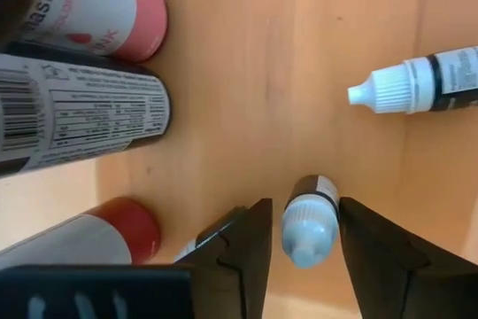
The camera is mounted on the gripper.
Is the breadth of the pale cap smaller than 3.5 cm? Yes.
